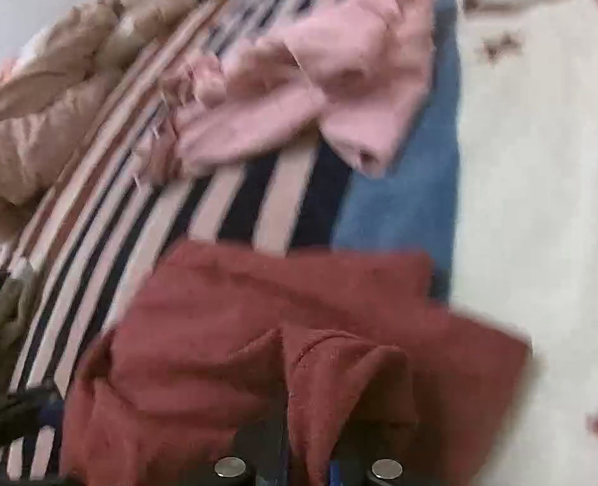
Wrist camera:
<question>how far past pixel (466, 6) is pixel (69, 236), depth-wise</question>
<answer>~19.0cm</answer>
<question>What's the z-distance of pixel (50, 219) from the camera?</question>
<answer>~55.2cm</answer>
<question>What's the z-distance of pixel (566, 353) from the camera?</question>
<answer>~11.0cm</answer>
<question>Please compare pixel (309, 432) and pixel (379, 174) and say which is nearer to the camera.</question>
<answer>Pixel (309, 432)</answer>
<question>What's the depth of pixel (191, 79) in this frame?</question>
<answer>~30.8cm</answer>
